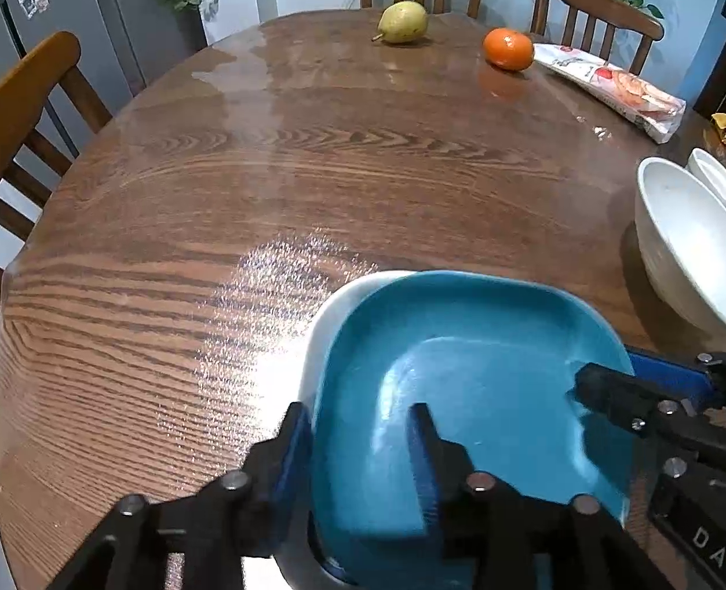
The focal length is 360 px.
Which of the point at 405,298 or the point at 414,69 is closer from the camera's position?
the point at 405,298

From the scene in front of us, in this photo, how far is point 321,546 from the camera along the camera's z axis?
10.3 centimetres

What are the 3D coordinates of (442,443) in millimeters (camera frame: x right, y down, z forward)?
(23, 42, 93)

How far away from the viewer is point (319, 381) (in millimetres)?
126

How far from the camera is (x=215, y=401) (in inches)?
6.08

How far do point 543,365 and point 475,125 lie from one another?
0.222 metres

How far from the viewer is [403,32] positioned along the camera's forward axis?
336mm

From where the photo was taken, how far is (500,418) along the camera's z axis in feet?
0.407

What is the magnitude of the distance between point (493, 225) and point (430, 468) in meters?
0.168

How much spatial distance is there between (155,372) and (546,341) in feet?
0.622

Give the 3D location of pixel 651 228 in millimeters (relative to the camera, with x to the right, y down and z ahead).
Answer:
(163, -42, 150)

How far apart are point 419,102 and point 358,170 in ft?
0.377

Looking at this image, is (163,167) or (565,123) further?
(565,123)

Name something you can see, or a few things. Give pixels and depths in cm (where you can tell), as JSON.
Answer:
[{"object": "white plate", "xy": [329, 316], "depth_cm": 14.2}, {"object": "big bowl", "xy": [697, 251]}, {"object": "table", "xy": [244, 177], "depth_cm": 23.2}, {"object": "blue plate", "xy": [464, 409], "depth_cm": 12.7}]

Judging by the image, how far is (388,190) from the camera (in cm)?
22.3

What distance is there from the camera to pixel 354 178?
0.229m

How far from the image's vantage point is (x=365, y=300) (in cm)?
13.8

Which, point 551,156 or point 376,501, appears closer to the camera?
point 376,501
